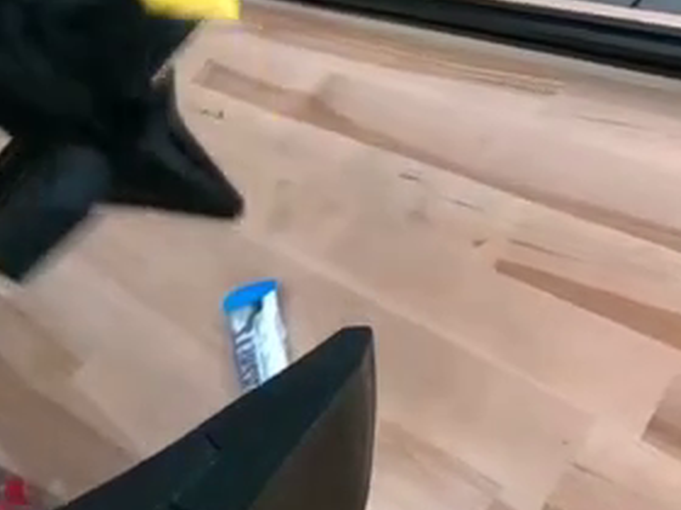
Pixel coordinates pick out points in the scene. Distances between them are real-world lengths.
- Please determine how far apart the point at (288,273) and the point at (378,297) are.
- approx. 2.8 inches
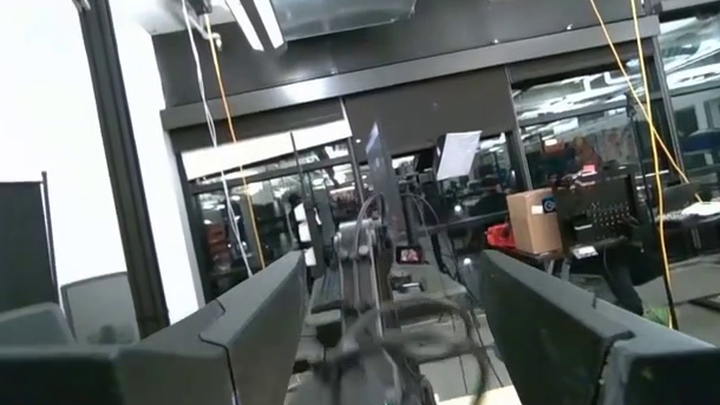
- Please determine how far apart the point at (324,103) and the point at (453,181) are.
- approx. 56.2 inches
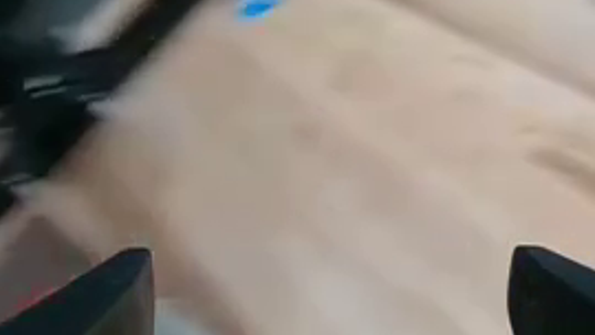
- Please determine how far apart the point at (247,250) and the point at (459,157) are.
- approx. 5.8 inches
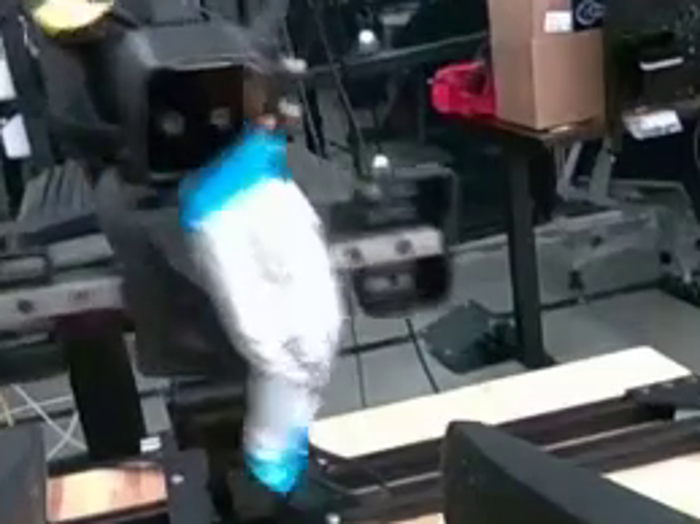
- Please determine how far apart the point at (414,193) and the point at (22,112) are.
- approx. 82.0 inches
